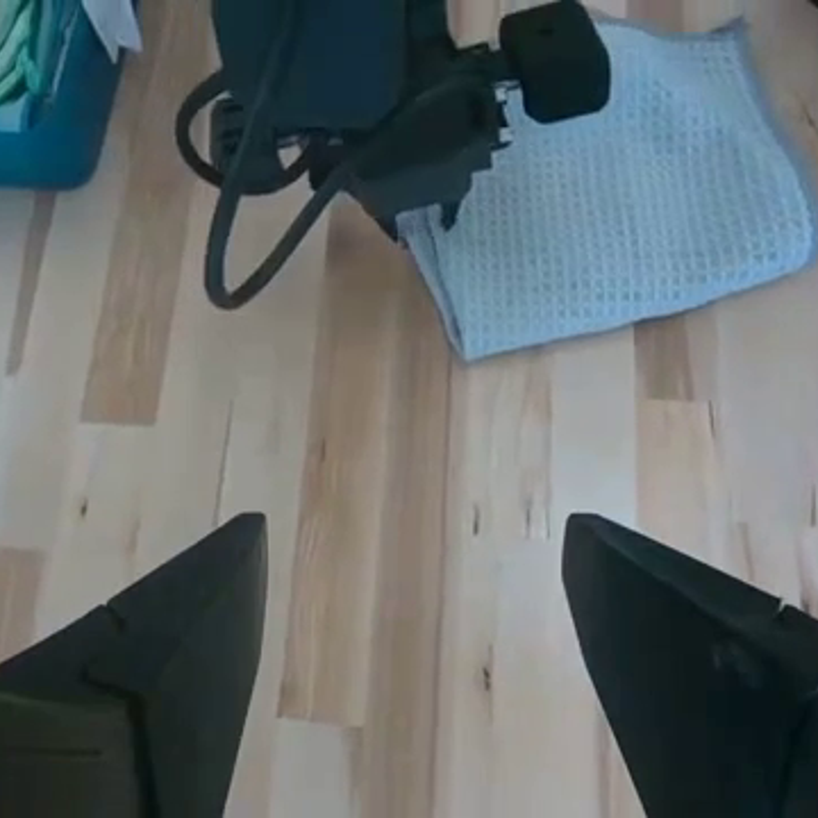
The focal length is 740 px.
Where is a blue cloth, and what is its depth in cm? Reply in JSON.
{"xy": [644, 207], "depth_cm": 42.1}
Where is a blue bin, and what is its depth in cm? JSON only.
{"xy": [42, 157], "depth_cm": 43.6}
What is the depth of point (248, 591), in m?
0.09
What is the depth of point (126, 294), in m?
0.44
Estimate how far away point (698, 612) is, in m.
0.07
